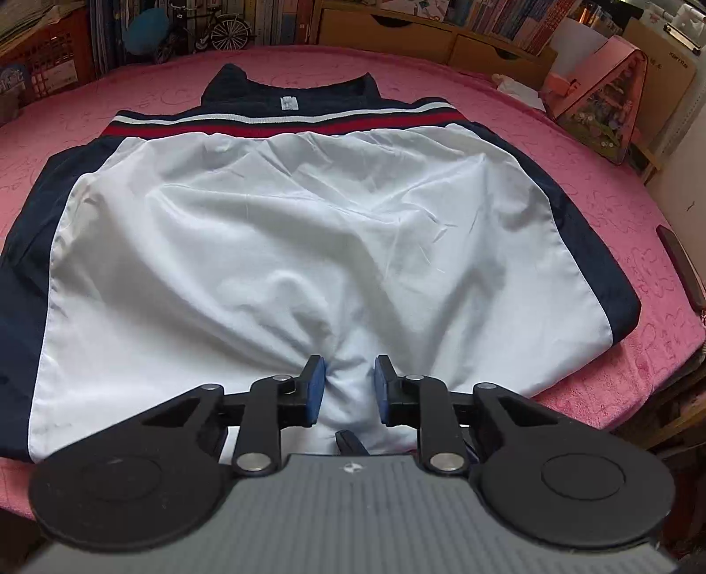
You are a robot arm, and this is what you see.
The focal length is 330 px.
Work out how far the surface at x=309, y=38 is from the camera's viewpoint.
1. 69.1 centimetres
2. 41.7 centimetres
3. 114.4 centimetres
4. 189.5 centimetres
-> 2
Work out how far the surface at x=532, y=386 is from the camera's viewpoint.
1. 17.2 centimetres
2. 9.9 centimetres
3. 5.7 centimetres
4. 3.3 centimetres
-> 1
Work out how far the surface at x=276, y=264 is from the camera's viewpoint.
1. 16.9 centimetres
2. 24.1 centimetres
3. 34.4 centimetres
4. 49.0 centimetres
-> 1
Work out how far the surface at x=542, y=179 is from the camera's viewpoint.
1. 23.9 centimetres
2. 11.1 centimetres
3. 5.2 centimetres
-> 1
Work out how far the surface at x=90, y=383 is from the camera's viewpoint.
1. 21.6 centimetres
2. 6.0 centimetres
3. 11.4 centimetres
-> 3
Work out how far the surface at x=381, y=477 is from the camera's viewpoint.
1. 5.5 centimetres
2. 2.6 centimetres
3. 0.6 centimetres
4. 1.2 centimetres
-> 1
